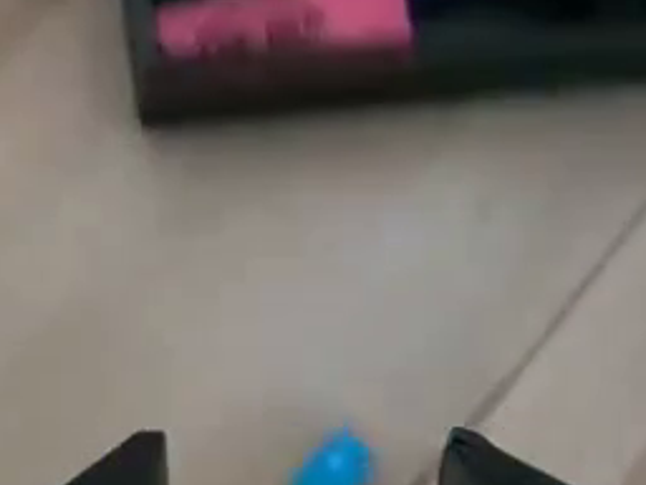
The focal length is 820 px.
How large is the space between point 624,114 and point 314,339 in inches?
3.46

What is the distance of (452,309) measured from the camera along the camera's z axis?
0.577 ft

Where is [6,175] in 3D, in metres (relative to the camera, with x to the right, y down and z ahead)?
(-0.062, -0.013, 0.156)

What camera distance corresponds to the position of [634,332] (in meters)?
0.186

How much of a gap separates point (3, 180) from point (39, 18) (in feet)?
0.111

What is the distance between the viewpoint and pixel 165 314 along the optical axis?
0.160 metres

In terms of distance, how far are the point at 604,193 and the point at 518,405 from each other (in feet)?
0.168

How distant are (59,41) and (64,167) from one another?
0.085ft

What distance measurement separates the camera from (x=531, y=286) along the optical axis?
0.181 metres

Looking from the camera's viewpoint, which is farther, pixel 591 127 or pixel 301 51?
pixel 591 127

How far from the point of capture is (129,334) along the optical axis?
6.19 inches

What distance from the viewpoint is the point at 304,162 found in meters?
0.173

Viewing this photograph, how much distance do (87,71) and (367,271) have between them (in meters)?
0.070

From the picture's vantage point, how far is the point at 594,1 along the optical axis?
189 millimetres

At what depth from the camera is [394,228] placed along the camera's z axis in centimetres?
17.5

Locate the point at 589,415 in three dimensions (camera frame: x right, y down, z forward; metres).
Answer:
(0.056, 0.037, 0.179)

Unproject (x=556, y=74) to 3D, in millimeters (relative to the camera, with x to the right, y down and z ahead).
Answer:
(47, -34, 176)

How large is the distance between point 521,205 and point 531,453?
53 mm

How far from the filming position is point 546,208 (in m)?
0.185
